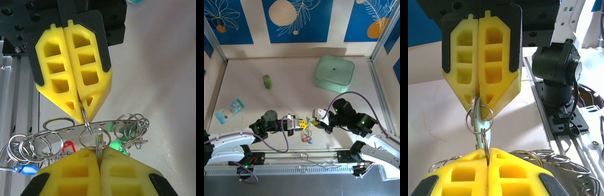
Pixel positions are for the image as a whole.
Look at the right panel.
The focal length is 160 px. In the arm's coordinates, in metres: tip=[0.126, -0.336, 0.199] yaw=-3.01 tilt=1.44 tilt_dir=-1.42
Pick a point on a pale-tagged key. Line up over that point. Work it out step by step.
Pale-tagged key: pixel (479, 130)
Spot straight below the gripper: (488, 157)
Error right in the image ≈ -0.004 m
Error up in the image ≈ 0.014 m
Image right, in the arm's axes = (cos(yaw), sin(yaw)) = (cos(-3.01), sin(-3.01)) = (-0.991, -0.131)
Image up, in the arm's axes = (-sin(yaw), cos(yaw)) = (0.131, -0.991)
Move = error right × image right + error up × image up = -0.004 × (-0.991, -0.131) + 0.014 × (0.131, -0.991) = (0.006, -0.013) m
Goal = tip + move = (0.126, -0.336) + (0.006, -0.013) = (0.132, -0.349) m
Distance to move = √(0.006² + (-0.013)²) = 0.014 m
Lined up before the move (within 0.02 m)? 0.014 < 0.02, so yes
